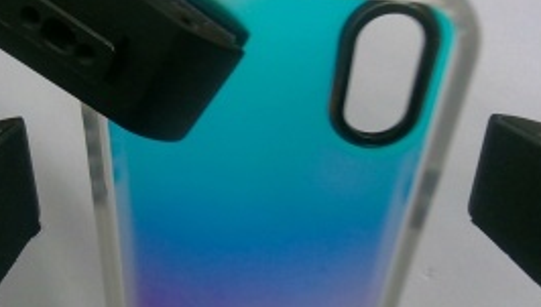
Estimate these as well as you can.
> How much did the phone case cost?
Can't tell from the photo.
> Not the pixel distance, the real one: how far is the point at [88, 55] from the point at [302, 210]? Answer in a sentence.
The estimated distance from the point at [302, 210] to the point at [88, 55] is 4.7 centimeters.
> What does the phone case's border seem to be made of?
It seems to be made of clear plastic or a similar translucent material.
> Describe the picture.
A phone case with a teal-to-purple gradient and a black-rimmed camera cutout lies on a pale surface, with black gripper parts at the edges and a black object at the upper left.
> For this image, determine the depth of the point at [358, 86]. Answer in a sentence.
The point at [358, 86] appears at a camera distance of 28.0 centimeters.
> the depth at the point at [503, 51]? Answer in a sentence.
Looking through the camera, the point at [503, 51] is about 28.7 centimeters away.
